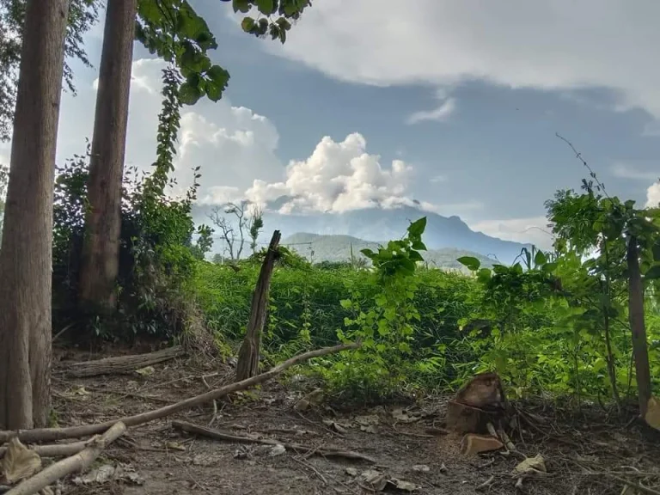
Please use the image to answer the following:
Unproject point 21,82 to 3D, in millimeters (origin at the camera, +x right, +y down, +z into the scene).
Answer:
(-1240, -660, 1880)

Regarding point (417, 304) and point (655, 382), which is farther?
point (417, 304)

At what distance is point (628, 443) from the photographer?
2061 millimetres

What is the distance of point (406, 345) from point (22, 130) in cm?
212

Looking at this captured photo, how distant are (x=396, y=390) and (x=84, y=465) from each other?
1.79 m

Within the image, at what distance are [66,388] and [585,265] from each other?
3.07 metres

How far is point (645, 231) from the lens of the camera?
2.03 m

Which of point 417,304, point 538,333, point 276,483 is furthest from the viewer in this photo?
point 417,304

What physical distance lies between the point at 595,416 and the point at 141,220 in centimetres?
356

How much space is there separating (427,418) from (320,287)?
2.68m

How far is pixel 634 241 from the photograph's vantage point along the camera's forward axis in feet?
6.92

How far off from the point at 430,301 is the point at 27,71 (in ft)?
12.8

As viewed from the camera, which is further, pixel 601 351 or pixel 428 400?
pixel 428 400

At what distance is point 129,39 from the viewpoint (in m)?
3.91

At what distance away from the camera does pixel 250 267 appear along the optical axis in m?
5.48

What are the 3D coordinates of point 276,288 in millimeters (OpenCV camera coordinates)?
(-577, 438, 5031)

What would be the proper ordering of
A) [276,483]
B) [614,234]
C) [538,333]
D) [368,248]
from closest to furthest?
[276,483] → [614,234] → [368,248] → [538,333]

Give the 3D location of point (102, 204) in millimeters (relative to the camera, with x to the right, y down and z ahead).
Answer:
(-1857, -348, 3828)

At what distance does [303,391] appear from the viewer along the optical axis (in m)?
3.05

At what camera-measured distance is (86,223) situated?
3.80 m

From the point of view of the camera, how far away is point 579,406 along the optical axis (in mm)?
2381

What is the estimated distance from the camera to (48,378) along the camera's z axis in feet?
6.57
